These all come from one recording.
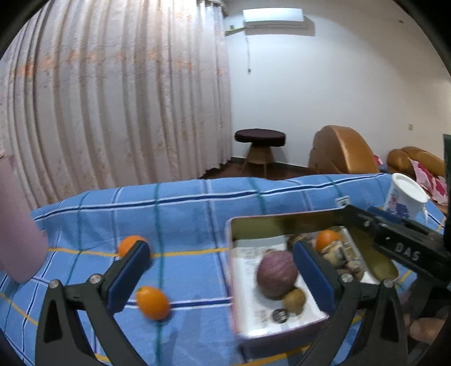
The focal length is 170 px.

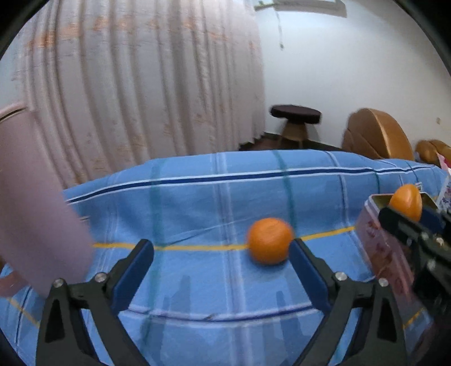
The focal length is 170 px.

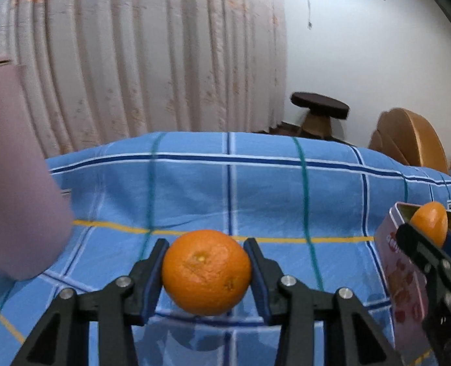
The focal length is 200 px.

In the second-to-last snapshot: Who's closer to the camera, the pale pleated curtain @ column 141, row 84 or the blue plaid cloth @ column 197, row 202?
The blue plaid cloth sits closer.
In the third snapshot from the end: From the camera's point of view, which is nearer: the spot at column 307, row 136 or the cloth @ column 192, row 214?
That would be the cloth @ column 192, row 214.
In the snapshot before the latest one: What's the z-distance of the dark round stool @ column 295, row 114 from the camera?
About 5.0 feet.
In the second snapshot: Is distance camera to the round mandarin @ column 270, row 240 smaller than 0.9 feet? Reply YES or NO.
YES
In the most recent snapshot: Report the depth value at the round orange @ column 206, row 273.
It's roughly 0.3 feet from the lens.
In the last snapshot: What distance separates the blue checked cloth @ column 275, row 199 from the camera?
Estimated at 0.6 feet.
